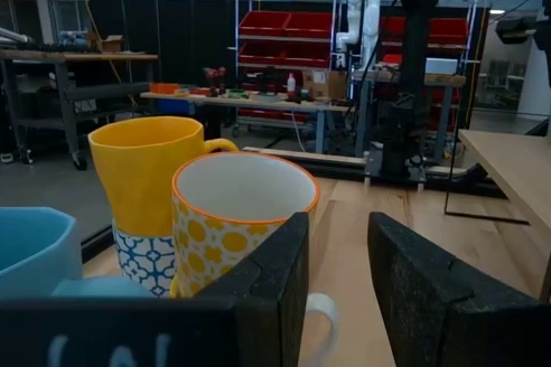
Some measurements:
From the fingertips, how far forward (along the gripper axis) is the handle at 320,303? The forward offset of the handle at 320,303 from the gripper's fingertips along the gripper's pointing direction is 10.0 cm.
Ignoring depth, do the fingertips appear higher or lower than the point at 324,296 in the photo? In the photo, the fingertips appear higher than the point at 324,296.
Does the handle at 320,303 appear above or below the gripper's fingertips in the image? The handle at 320,303 appears below the gripper's fingertips in the image.
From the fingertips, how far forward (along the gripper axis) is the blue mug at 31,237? The forward offset of the blue mug at 31,237 from the gripper's fingertips along the gripper's pointing direction is 3.9 cm.
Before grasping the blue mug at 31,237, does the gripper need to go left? Yep
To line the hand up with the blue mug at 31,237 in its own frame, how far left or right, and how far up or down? Aligning the claw with the blue mug at 31,237 in the end effector's frame takes 13.2 cm left and 2.5 cm down.
